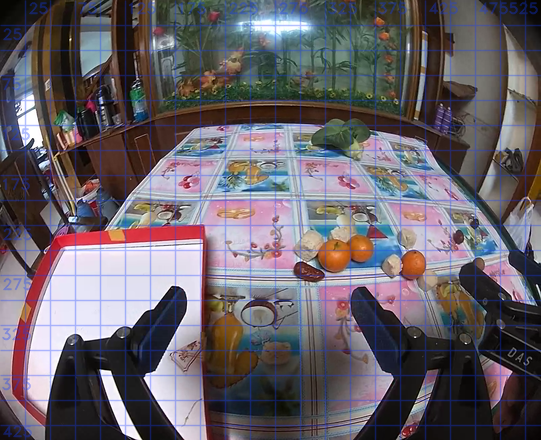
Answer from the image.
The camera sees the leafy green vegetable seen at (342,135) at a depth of 16.3 inches.
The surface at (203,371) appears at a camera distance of 5.0 inches.
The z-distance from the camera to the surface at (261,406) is 4.6 inches.
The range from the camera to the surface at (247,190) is 12.9 inches.
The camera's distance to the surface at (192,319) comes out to 6.7 inches.
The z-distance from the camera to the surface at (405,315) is 6.6 inches.
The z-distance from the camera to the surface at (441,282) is 7.4 inches.
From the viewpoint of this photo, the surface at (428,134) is 40.0 inches away.
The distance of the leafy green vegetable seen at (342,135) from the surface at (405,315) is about 15.2 inches.
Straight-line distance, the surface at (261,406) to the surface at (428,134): 64.5 inches.
